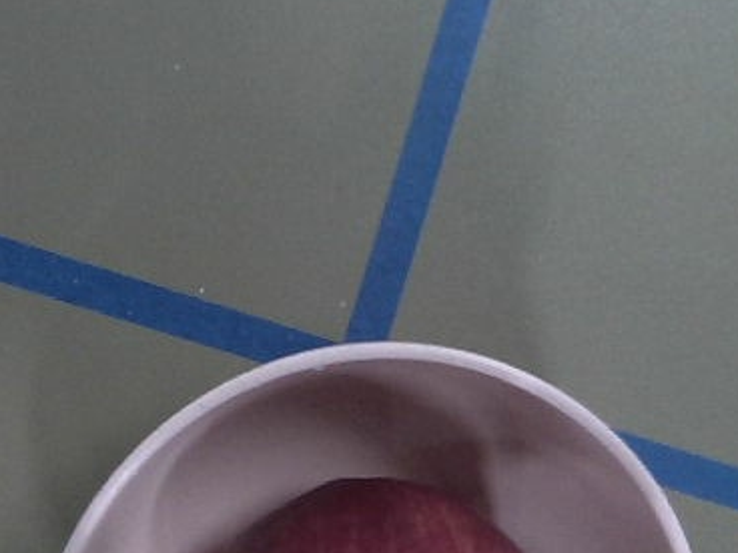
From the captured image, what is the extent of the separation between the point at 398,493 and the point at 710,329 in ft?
0.320

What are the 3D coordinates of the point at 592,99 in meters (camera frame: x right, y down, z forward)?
(0.053, -0.042, 0.222)

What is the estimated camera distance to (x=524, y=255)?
0.731 ft

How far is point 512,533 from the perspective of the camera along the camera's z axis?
8.04 inches

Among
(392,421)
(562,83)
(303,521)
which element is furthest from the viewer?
(562,83)

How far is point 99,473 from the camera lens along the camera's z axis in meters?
0.215

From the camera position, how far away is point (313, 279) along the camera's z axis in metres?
0.218

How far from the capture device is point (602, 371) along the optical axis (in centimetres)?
22.6

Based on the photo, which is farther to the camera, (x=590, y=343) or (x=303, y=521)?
(x=590, y=343)

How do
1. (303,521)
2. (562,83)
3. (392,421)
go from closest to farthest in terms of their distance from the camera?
(303,521)
(392,421)
(562,83)

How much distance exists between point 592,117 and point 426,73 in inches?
1.63

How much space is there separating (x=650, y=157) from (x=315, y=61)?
0.083 metres

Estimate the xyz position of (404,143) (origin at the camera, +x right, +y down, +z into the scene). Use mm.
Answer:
(8, -31, 218)

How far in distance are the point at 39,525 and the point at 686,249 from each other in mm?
166

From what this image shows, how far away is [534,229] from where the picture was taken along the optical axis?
223 millimetres

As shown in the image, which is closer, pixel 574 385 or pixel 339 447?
pixel 339 447

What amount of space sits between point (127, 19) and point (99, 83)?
0.052 ft

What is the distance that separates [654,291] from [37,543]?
157mm

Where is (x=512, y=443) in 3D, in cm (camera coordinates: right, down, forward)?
(3.0, 3.5, 19.5)

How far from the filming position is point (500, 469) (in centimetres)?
20.0

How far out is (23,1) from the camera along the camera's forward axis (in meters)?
0.207

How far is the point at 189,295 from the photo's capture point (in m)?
0.215

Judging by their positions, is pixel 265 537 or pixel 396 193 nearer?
pixel 265 537
